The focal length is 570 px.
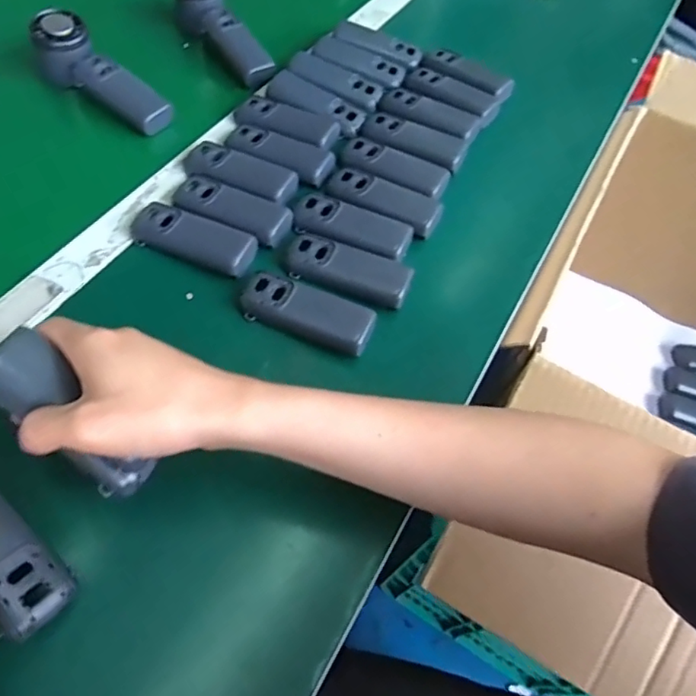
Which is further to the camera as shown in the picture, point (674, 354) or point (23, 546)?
point (674, 354)

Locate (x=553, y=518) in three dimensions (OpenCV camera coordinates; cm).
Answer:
(10.8, 9.0, 31.7)

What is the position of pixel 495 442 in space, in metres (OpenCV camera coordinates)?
(0.078, 0.049, 0.314)

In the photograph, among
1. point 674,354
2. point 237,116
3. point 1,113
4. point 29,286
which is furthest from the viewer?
point 1,113

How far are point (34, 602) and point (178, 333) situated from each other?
19.8cm

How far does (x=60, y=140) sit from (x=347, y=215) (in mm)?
815

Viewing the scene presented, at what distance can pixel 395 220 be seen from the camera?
0.492m

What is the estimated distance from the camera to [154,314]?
0.435 m

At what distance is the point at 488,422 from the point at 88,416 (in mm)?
213

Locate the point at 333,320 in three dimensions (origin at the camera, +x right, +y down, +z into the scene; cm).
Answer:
(-1.1, -2.1, 43.3)

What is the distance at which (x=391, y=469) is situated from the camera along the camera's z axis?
12.59 inches

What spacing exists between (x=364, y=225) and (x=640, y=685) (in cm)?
39.3

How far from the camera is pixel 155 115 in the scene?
1.713 ft

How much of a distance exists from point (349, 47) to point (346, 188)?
21.7cm

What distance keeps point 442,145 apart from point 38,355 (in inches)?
16.30

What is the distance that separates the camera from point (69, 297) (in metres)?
0.427

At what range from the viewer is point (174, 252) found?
45.4 cm

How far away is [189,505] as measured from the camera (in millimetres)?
409

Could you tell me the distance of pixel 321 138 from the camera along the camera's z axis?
53.7 centimetres

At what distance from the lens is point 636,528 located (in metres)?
0.305

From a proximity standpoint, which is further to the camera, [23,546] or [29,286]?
[29,286]

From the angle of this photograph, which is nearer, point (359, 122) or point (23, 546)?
point (23, 546)

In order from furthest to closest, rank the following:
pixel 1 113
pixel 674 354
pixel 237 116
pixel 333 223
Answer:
pixel 1 113 → pixel 674 354 → pixel 237 116 → pixel 333 223
